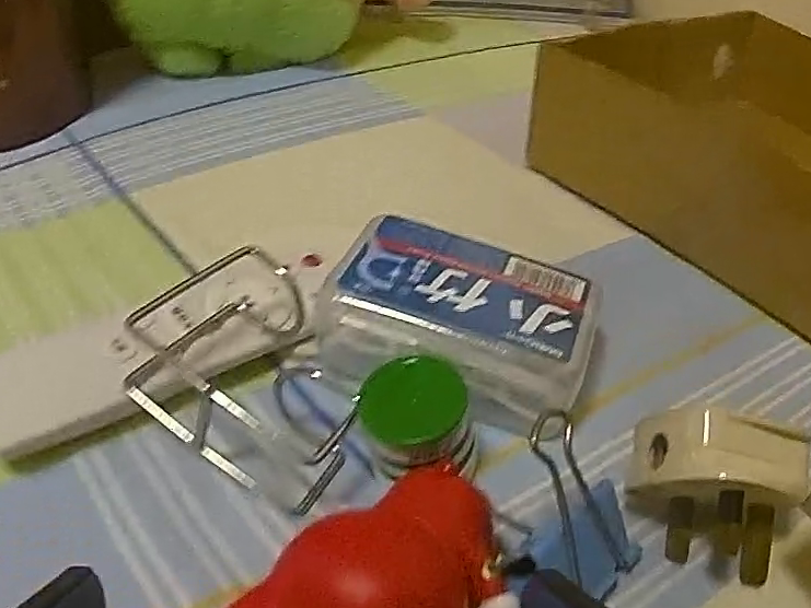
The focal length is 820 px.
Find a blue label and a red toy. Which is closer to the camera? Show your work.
Blue label: at (421, 271), depth ≈ 25.5 cm
Red toy: at (367, 607), depth ≈ 16.4 cm
Comparison: 16.4 < 25.5
Closer to the camera: red toy
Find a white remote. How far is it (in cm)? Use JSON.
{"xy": [50, 390], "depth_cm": 24.3}
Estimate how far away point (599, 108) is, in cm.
32.4
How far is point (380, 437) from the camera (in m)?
0.214
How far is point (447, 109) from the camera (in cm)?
43.5
